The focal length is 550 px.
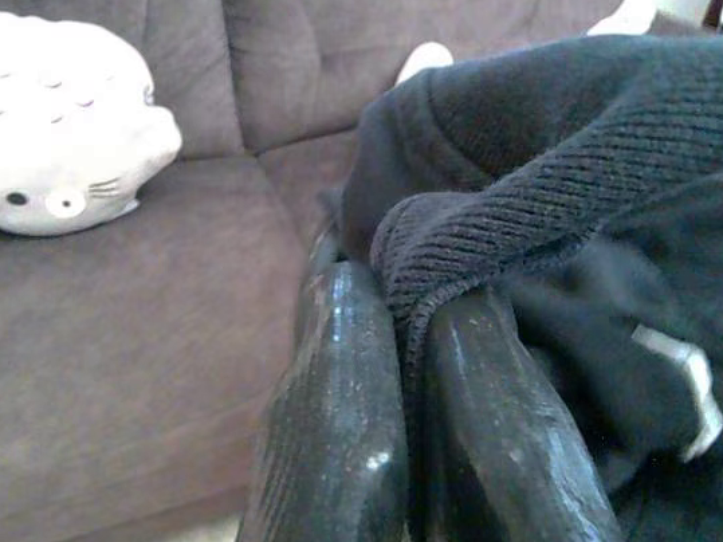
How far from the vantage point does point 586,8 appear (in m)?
0.991

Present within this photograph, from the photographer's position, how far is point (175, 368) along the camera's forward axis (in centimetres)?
55.7

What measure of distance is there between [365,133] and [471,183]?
3.3cm

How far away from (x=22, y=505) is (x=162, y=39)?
622 millimetres

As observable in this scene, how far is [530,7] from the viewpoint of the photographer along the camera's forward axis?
0.958 meters

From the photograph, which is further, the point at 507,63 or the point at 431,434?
the point at 507,63

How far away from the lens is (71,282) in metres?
0.592

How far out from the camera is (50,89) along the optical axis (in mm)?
576

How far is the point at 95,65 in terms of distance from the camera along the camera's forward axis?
0.598 m

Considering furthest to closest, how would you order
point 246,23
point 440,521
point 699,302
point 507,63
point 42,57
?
point 246,23 > point 42,57 > point 699,302 > point 507,63 > point 440,521

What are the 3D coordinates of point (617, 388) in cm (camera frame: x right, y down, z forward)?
(4.7, 2.2, 10.1)

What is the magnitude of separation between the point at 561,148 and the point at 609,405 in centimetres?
6.0

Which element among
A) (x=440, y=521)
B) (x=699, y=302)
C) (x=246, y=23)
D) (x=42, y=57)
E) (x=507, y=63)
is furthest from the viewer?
(x=246, y=23)

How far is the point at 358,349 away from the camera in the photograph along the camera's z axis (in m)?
0.061

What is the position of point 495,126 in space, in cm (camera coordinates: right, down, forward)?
(2.4, -2.5, 9.5)

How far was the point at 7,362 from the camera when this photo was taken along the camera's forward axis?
0.526 m

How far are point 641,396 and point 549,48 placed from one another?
64mm

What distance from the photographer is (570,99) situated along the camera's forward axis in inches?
3.03

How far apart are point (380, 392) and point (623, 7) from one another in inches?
46.94

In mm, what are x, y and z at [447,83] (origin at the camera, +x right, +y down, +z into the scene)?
(17, -38, 109)

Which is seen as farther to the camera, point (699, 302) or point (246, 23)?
point (246, 23)

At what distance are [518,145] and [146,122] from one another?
630mm

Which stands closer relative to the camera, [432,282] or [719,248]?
[432,282]
